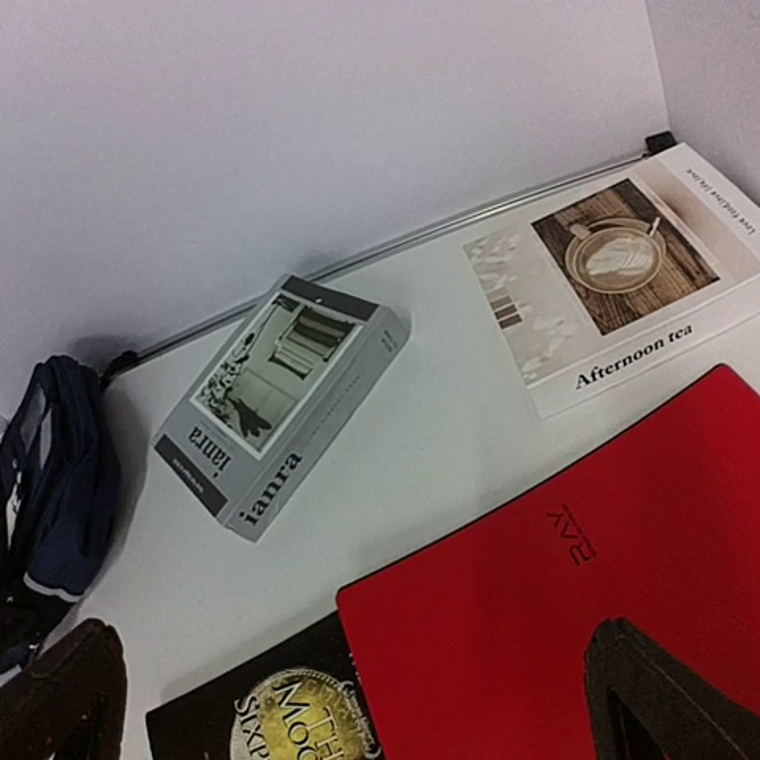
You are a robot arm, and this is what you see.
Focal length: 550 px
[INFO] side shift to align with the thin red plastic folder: 189 mm to the right.
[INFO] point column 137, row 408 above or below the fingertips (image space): Above.
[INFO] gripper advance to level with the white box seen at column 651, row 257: 281 mm.
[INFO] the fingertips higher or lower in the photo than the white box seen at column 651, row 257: Lower.
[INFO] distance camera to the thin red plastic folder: 259 mm.
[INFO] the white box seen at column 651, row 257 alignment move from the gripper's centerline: 199 mm to the right, then 14 mm up.
